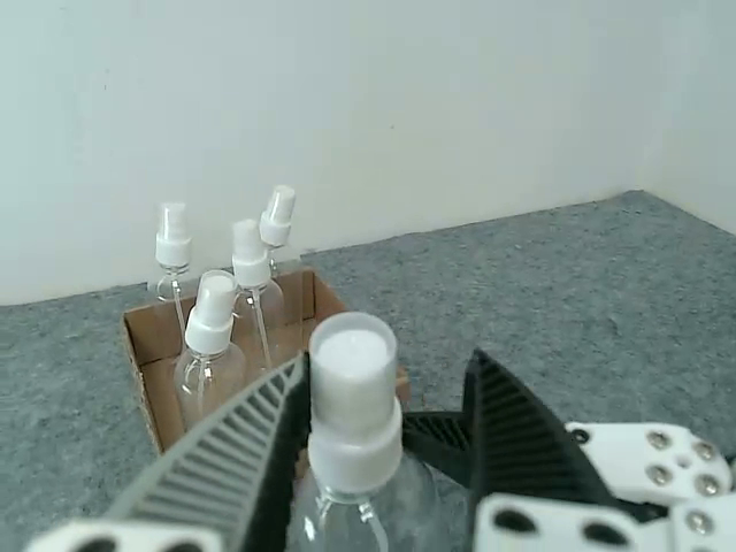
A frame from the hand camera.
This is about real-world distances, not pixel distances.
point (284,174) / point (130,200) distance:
15.0 centimeters.
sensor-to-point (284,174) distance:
54.0 centimeters.
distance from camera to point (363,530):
14.3 centimeters.
